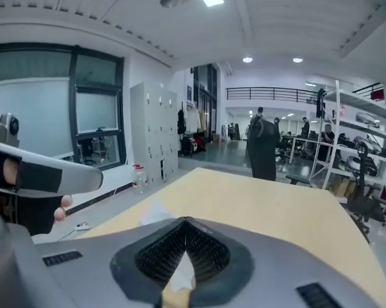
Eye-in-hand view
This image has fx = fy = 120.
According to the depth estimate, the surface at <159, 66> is 2.3 meters from the camera.
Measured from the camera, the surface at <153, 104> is 1.8 meters away.
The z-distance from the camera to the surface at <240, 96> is 4.9 meters.
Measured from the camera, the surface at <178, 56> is 2.4 meters away.
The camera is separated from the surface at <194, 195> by 0.6 meters.
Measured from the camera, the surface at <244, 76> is 4.5 meters away.
